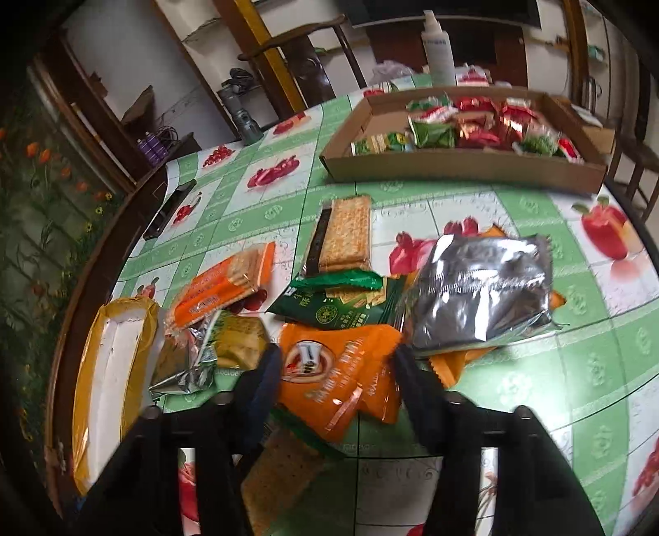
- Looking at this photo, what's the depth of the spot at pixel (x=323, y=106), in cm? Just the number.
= 43.0
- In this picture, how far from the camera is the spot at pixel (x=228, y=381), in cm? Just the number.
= 18.0
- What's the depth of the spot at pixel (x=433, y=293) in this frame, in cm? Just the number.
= 12.5
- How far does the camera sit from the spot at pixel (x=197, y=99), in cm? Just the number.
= 110.8
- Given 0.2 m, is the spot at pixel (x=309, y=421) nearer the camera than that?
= yes
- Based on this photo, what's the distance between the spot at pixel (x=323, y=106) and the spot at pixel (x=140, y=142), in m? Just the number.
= 1.314
